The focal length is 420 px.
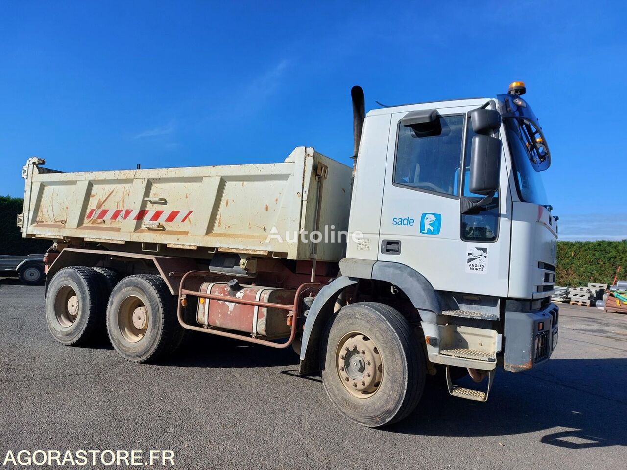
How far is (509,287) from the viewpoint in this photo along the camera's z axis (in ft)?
11.4

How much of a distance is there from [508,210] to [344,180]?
200 centimetres

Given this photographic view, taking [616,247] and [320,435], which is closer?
[320,435]

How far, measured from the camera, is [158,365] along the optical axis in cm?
553

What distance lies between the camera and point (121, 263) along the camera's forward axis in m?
6.69

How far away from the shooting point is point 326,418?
4027mm

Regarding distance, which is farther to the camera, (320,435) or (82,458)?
(320,435)

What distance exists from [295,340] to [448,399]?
1935mm

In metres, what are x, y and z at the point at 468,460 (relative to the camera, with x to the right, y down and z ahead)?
(1.24, 1.81, 3.38)

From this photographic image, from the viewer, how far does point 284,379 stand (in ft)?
16.9

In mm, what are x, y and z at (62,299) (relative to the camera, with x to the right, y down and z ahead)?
(-3941, 1011, 6629)

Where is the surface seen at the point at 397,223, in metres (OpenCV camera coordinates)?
(0.79, -0.11, 3.98)

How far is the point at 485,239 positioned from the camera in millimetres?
3578

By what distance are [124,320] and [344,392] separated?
3.42 metres

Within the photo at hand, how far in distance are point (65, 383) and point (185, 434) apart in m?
1.97

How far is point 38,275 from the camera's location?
1466 cm

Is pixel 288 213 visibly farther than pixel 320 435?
Yes

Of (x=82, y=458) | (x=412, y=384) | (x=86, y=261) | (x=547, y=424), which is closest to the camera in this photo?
(x=82, y=458)

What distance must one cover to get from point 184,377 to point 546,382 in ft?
16.0

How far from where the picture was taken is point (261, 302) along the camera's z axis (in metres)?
4.57

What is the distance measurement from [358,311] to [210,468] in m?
1.77

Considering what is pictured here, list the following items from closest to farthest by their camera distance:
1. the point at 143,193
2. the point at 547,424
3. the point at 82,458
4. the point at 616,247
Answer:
the point at 82,458, the point at 547,424, the point at 143,193, the point at 616,247

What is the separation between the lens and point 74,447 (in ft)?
10.5
